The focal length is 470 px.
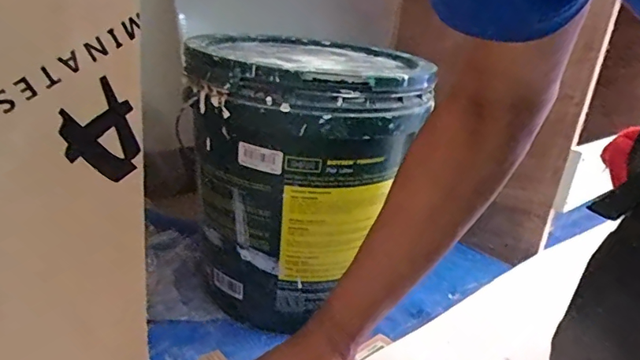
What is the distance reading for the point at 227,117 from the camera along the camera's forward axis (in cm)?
48.2

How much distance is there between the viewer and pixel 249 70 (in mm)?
450

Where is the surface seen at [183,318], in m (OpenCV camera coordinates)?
(-0.169, 0.171, 0.578)

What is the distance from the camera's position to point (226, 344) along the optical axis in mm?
550

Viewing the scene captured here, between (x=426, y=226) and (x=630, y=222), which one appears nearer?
(x=630, y=222)

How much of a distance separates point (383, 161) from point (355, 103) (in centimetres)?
8.8

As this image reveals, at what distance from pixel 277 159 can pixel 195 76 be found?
12.1cm

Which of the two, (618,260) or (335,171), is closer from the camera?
(618,260)

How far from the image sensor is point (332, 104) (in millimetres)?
456

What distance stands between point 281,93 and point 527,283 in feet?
1.573

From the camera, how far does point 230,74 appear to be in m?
0.456

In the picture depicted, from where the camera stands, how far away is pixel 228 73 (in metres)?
0.457

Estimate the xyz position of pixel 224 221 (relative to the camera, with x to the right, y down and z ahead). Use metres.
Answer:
(-0.111, 0.048, 0.545)

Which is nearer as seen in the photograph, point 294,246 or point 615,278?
point 615,278

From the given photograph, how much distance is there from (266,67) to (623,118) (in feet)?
3.318

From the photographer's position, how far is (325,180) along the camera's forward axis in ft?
1.631

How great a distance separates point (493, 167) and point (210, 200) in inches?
12.47

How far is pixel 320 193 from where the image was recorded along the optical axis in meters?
0.506

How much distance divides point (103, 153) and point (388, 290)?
0.246m

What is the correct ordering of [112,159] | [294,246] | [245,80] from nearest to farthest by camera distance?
[112,159] < [245,80] < [294,246]

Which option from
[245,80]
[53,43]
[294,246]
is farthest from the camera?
[294,246]

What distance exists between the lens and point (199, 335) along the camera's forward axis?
55.6cm

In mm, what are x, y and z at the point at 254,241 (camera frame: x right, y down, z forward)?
(-75, 70, 538)
